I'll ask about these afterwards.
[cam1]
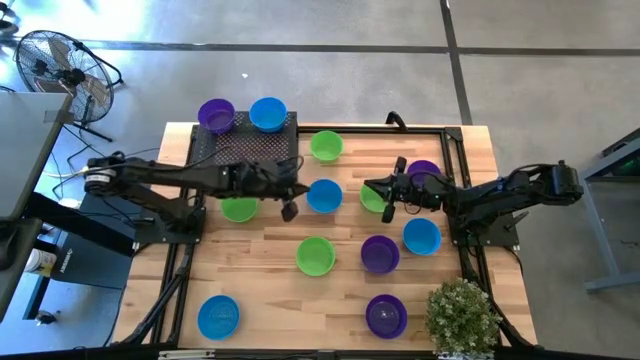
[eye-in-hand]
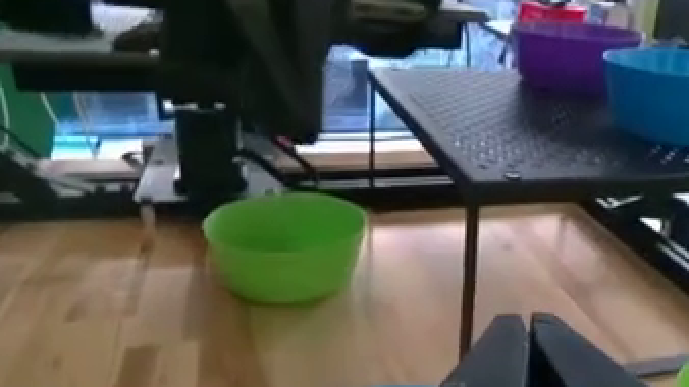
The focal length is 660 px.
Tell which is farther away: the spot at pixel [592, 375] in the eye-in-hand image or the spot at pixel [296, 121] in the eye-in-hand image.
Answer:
The spot at pixel [296, 121] in the eye-in-hand image sits farther back.
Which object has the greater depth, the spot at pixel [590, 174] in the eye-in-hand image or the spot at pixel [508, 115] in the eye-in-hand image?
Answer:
Probably the spot at pixel [508, 115] in the eye-in-hand image.
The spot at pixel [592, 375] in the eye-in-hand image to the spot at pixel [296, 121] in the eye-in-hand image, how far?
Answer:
Best guess: 199mm.
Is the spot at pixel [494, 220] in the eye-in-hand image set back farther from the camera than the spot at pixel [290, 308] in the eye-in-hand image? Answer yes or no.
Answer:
Yes.
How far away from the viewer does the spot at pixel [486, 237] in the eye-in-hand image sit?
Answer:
The camera is 603mm from the spot at pixel [486, 237] in the eye-in-hand image.
